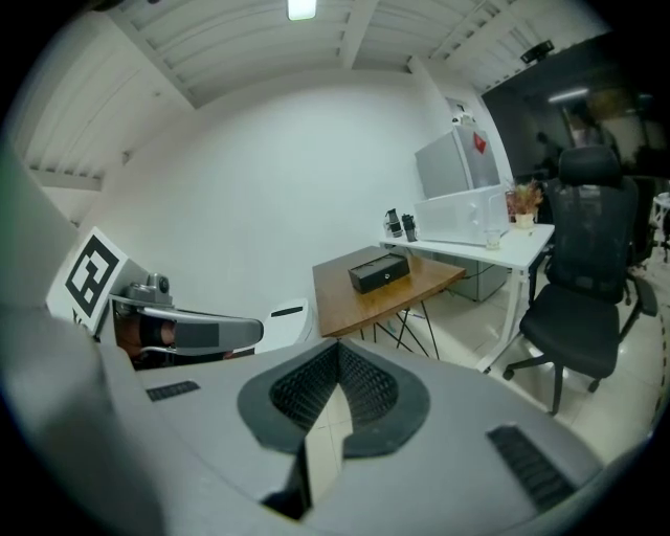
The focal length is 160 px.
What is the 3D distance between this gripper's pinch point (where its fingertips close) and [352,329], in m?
0.40

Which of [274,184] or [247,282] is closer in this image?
[274,184]

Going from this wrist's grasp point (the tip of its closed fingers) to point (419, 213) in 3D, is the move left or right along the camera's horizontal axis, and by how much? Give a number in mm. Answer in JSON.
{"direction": "right", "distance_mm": 511}

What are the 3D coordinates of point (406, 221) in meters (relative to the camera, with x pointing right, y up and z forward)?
(0.466, 0.293, 1.005)

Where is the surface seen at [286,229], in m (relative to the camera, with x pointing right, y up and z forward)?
(-0.443, 0.298, 1.302)

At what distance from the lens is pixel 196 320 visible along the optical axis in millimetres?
92

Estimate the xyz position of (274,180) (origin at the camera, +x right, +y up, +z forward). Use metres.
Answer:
(-0.538, 0.715, 1.202)

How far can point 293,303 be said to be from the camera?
1.31m

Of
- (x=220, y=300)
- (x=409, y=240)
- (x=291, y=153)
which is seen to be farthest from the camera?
(x=220, y=300)

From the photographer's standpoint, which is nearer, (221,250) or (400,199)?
(221,250)

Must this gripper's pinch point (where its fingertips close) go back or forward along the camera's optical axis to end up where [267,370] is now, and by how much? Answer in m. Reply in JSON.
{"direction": "back", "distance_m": 0.052}

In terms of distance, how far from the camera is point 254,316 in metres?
1.40

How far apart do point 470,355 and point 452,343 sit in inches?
6.48

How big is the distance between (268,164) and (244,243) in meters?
0.71

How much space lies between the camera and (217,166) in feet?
3.55

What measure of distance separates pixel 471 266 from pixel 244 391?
1.61m

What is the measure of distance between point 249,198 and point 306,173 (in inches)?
20.92

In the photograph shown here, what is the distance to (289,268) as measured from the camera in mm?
1370

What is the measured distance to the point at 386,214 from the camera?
1.30 m

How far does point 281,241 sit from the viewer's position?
1.31 meters

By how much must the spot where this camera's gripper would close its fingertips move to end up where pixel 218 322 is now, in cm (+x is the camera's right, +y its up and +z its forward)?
(-8.9, 0.6, -0.1)

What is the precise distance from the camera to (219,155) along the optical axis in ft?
3.48

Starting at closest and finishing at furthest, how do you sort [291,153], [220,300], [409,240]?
[409,240] → [291,153] → [220,300]

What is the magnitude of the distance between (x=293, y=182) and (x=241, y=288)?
106.0 cm

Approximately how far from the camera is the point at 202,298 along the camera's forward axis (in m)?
1.27

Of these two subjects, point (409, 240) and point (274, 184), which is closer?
point (409, 240)

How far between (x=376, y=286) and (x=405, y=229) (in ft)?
1.99
